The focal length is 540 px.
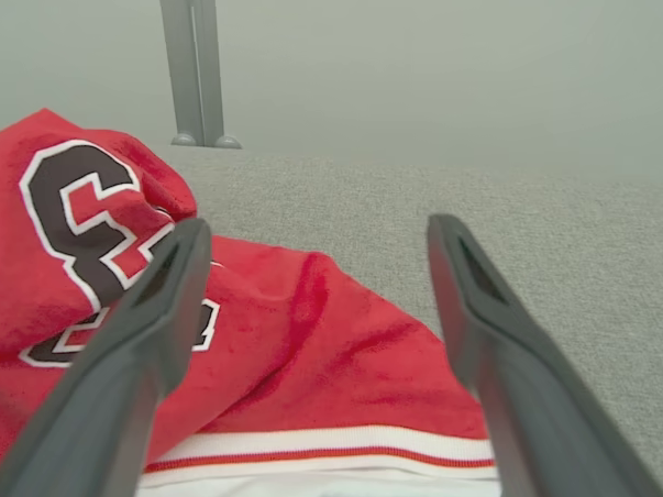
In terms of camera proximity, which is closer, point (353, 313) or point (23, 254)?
point (23, 254)

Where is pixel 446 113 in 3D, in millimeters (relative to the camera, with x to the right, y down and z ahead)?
(155, -180, 723)

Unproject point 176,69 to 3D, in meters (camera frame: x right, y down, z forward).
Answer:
(-0.216, -0.248, 0.725)

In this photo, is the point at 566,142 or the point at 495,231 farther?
the point at 566,142

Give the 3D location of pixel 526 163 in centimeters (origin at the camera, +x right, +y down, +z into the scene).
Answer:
(26.7, -11.7, 75.3)

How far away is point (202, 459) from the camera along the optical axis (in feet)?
0.687

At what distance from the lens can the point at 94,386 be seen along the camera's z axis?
0.071 metres

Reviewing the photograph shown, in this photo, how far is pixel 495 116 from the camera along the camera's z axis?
71.8 cm

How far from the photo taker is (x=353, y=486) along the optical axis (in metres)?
0.201

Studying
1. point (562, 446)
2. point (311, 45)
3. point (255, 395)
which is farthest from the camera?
point (311, 45)

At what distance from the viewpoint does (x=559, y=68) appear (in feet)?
2.214

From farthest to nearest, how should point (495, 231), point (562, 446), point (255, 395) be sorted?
1. point (495, 231)
2. point (255, 395)
3. point (562, 446)

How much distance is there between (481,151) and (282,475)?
624mm

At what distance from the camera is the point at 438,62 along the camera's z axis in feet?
2.246

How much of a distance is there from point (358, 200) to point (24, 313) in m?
0.250

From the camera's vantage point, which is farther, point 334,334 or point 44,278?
point 334,334

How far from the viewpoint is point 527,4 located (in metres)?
0.636

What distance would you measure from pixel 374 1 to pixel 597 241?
43.1 centimetres

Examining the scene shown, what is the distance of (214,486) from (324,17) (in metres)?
0.599

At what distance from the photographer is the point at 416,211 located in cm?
37.9

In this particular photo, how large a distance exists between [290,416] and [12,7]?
748mm

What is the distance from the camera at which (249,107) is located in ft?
2.461

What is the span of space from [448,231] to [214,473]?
14.8cm
